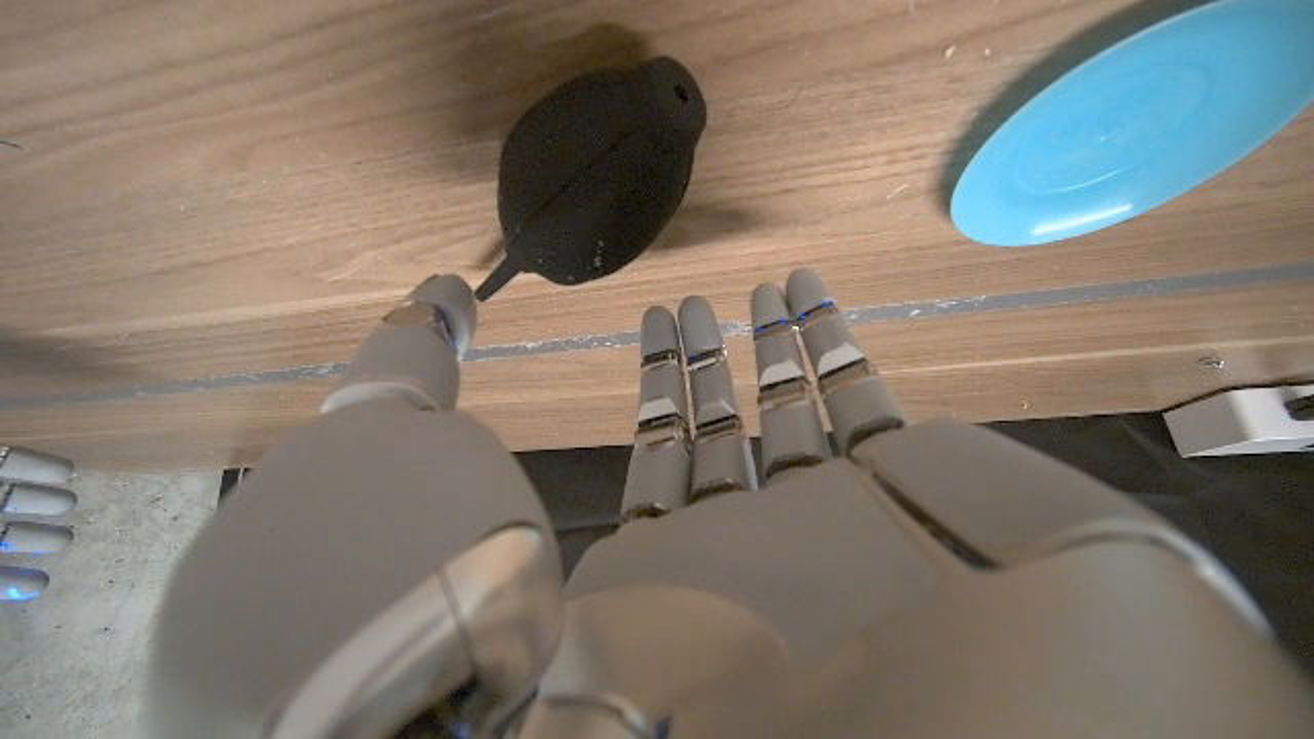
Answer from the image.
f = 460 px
Q: What's the black rubber air blower's width?
(A) 5.6 centimeters (B) 9.0 centimeters (C) 2.1 centimeters (D) 3.4 centimeters
A: (A) 5.6 centimeters
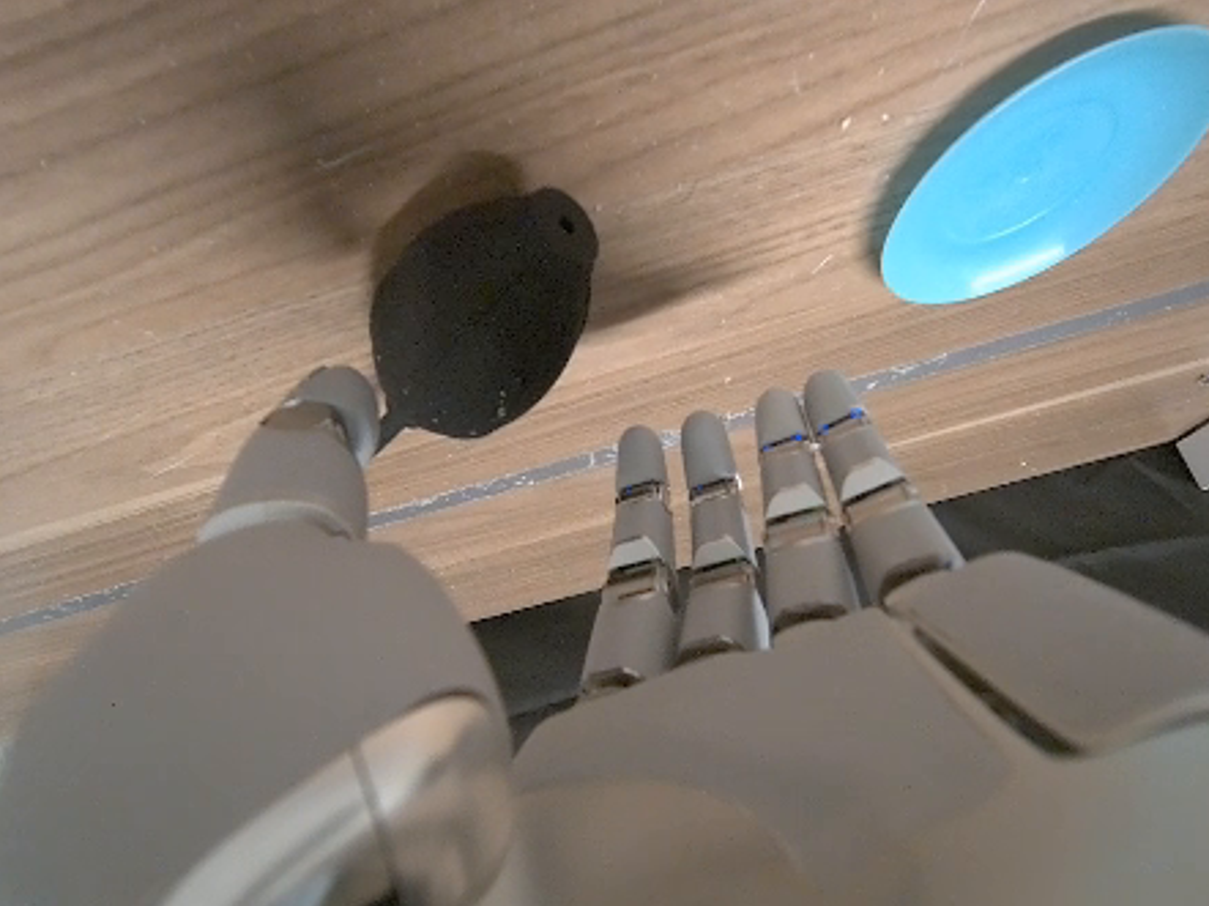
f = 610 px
Q: What's the black air blower's width?
(A) 5.8 centimeters (B) 10.9 centimeters
A: (A) 5.8 centimeters
